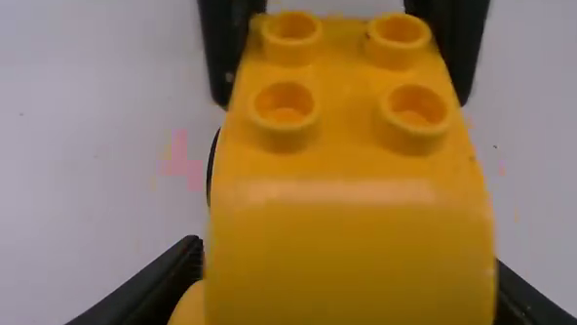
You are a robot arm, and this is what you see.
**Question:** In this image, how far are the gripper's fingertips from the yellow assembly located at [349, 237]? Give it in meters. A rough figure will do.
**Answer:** 0.06

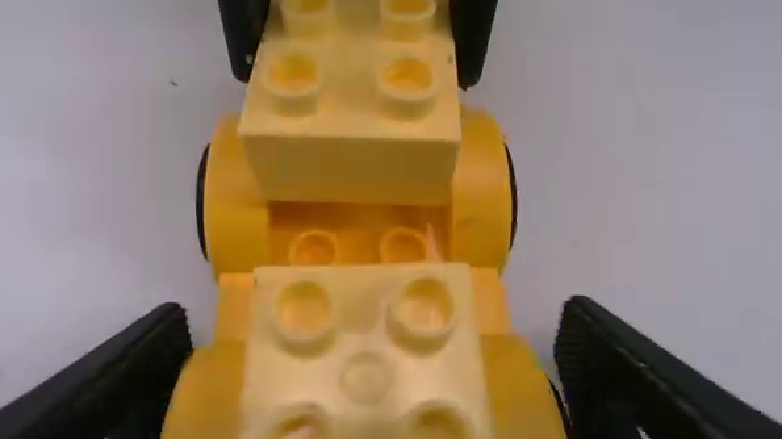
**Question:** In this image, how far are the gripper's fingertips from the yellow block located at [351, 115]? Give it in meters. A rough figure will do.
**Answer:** 0.04

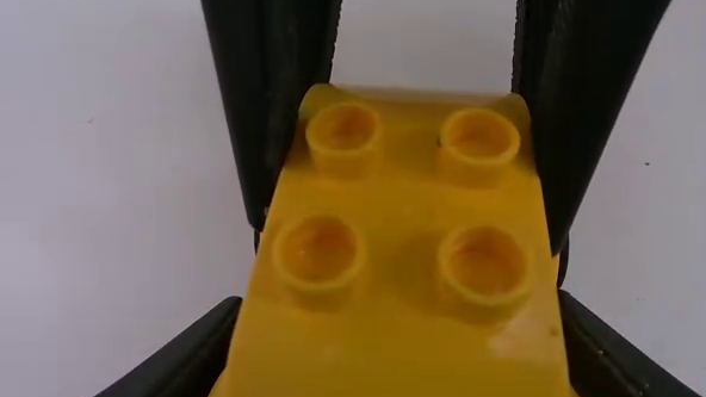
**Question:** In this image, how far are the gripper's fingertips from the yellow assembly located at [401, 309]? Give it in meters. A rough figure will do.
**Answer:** 0.05

